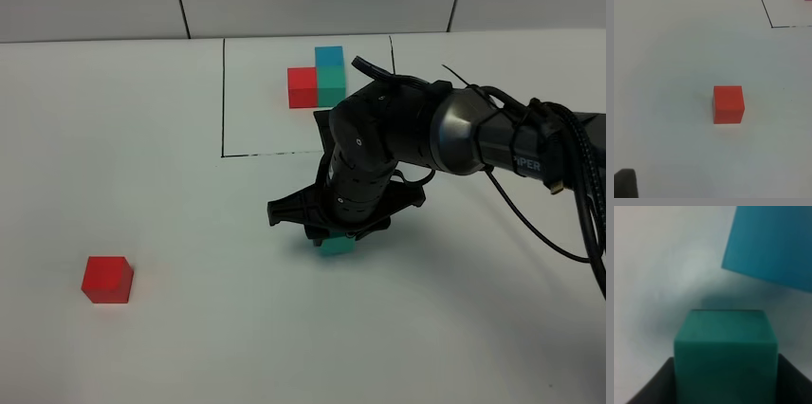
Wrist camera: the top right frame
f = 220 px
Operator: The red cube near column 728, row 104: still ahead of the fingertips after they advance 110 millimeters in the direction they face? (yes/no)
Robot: Yes
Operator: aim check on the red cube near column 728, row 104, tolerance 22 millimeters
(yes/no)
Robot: No
